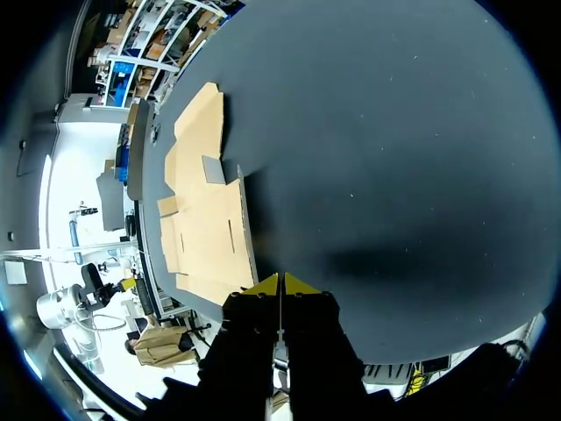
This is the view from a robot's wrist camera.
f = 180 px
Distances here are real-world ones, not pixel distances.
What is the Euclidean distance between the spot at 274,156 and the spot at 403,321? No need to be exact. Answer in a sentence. The spot at 274,156 and the spot at 403,321 are 20 centimetres apart.
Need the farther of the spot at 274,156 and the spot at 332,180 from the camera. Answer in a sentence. When the spot at 274,156 and the spot at 332,180 are compared by camera distance, the farther is the spot at 274,156.
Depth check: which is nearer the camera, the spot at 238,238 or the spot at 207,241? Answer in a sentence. In this photo, of the spot at 238,238 and the spot at 207,241, the one closer to the camera is the spot at 238,238.
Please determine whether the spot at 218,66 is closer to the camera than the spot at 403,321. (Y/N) N.
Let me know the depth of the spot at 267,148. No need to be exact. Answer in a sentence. The estimated depth of the spot at 267,148 from the camera is 19 centimetres.
